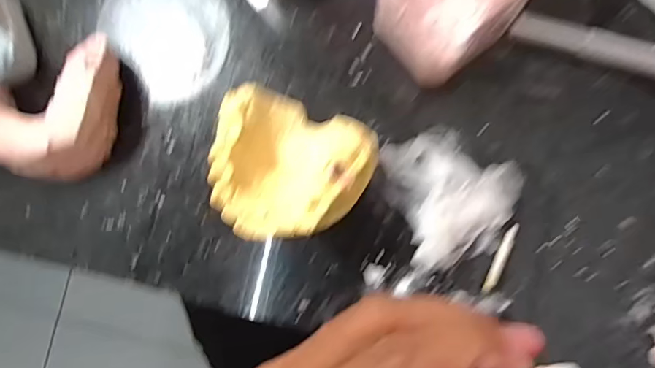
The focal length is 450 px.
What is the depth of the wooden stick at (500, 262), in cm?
17.4
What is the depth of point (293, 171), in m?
0.155
